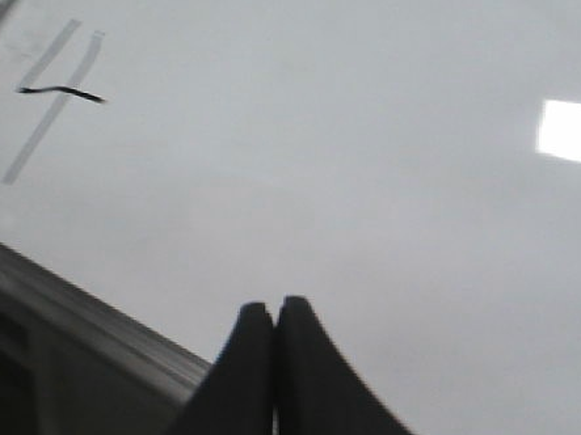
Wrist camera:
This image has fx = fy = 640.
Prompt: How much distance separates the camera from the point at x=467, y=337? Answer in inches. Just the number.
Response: 8.8

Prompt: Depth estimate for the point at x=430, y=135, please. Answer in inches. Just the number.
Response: 10.0

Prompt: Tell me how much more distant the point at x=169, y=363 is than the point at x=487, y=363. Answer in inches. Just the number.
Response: 1.5

